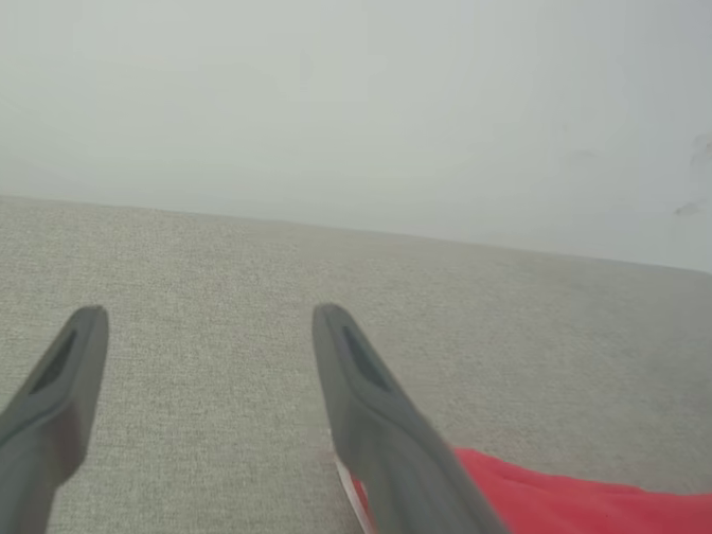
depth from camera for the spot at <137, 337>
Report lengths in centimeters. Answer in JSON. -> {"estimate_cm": 28}
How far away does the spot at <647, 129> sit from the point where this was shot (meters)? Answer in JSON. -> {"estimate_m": 0.76}
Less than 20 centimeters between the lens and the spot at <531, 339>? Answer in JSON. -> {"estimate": false}
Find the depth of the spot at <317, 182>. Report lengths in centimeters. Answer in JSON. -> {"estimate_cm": 65}
